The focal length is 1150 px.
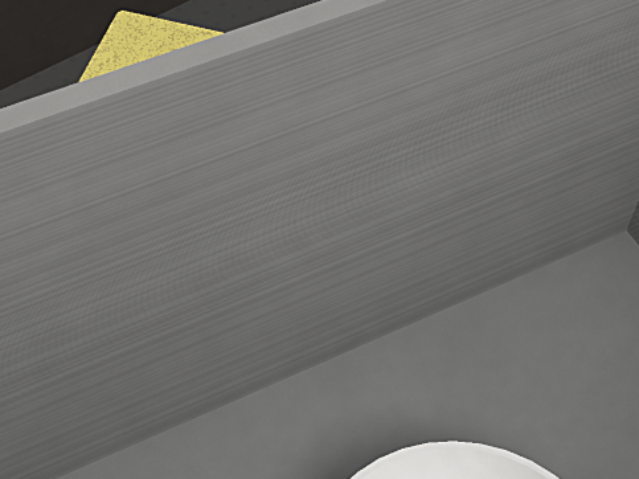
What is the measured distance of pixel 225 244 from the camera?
0.43 meters

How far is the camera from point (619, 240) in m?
0.58

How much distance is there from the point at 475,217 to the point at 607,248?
11.1cm

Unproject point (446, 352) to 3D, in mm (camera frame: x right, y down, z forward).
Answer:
(60, 53, 542)

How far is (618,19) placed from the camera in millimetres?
438

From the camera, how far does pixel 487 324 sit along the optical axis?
0.55 m

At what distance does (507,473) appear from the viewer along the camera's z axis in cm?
47.7

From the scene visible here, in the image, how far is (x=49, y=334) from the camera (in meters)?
0.42

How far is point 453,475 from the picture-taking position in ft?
1.58

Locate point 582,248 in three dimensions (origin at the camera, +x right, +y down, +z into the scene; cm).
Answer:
(13.2, 0.4, 57.9)

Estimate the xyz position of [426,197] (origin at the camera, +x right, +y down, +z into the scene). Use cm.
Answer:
(4.4, -1.7, 47.0)

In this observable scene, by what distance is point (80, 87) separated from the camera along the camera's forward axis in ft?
1.12

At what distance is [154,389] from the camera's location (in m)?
0.48
